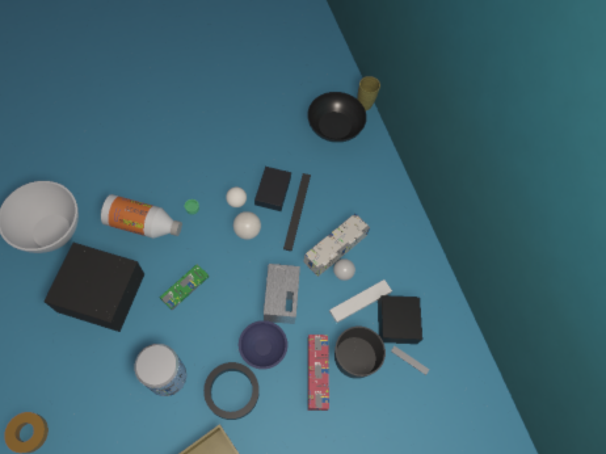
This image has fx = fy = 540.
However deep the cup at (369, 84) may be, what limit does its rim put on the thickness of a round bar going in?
about 0.042m
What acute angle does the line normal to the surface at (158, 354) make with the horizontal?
about 90°
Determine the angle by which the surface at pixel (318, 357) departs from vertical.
about 90°
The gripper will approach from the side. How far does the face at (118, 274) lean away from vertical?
about 90°
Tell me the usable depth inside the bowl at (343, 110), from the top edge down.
about 0.035m
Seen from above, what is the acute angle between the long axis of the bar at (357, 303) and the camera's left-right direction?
about 31°
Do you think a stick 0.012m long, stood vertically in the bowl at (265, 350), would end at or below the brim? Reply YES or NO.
YES
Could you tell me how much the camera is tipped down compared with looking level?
about 64°
